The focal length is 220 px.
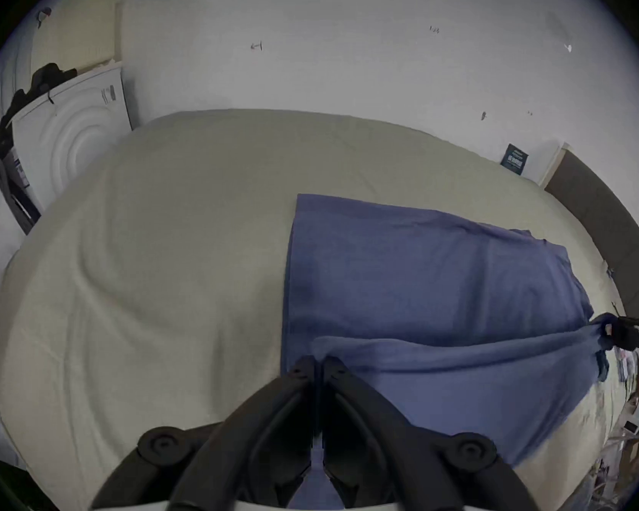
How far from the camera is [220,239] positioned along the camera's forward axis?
0.731 feet

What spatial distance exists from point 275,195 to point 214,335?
0.196 metres

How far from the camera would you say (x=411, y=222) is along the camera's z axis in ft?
0.840

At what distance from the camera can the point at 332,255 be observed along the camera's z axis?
0.695ft

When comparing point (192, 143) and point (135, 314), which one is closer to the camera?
point (135, 314)

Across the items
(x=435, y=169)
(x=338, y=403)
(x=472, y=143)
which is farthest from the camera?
(x=472, y=143)

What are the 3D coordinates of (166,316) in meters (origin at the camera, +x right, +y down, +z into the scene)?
(-0.138, 0.052, 0.158)

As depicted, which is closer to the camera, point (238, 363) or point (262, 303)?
point (238, 363)

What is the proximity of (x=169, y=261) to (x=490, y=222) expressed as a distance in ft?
1.650

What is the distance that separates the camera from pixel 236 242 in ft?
0.730

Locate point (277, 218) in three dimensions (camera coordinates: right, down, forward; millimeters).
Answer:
(-50, -45, 253)

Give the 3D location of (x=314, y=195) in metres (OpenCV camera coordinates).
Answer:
(-0.006, -0.079, 0.278)

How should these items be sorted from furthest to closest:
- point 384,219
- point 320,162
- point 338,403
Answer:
1. point 320,162
2. point 384,219
3. point 338,403

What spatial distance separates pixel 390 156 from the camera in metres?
0.440

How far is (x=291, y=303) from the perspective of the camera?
18.0 centimetres

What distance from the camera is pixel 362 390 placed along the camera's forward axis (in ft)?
0.245

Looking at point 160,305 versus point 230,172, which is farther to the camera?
point 230,172

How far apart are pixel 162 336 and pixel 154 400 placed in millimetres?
56

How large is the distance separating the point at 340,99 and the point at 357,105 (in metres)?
0.071

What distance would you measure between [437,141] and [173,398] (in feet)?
3.200

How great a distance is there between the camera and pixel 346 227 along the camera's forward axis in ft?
0.800

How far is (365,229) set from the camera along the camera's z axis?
244 millimetres

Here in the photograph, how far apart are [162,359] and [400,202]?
13.65 inches
